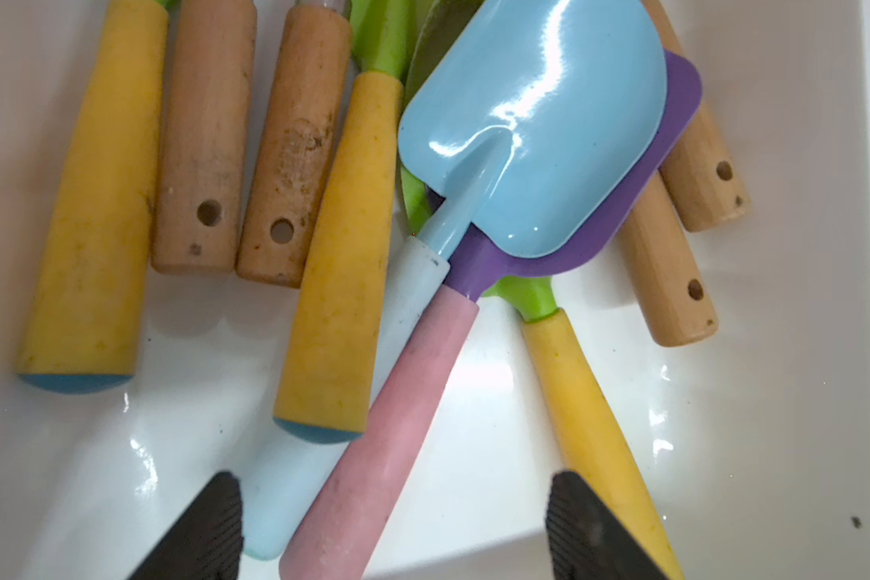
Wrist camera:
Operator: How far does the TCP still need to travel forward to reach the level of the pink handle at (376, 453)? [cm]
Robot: 4.8 centimetres
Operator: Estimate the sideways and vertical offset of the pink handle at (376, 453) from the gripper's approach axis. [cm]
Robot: 0.5 centimetres to the left, 4.5 centimetres down
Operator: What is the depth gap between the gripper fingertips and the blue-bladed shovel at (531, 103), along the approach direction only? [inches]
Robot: 3.6 inches
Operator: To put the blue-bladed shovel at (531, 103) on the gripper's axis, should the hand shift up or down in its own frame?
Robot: up
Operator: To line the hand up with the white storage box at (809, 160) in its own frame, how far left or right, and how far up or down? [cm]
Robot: 13.2 centimetres to the right, 2.9 centimetres up
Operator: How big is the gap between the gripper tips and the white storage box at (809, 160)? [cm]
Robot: 16.2 centimetres
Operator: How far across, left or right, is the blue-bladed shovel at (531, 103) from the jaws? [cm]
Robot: 4.3 centimetres to the right
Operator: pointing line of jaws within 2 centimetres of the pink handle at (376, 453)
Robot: no
